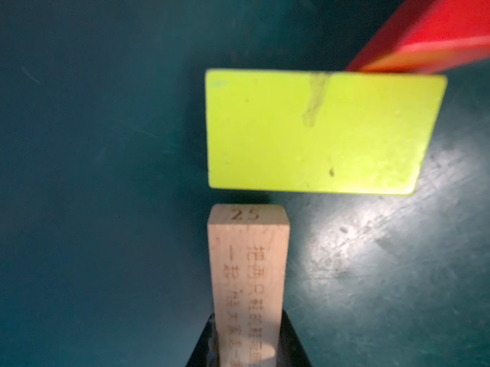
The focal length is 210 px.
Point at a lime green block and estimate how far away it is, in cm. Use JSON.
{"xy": [304, 131], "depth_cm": 5.6}
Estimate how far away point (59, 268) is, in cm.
9.2
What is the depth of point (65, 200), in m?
0.08
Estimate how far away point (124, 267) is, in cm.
8.9
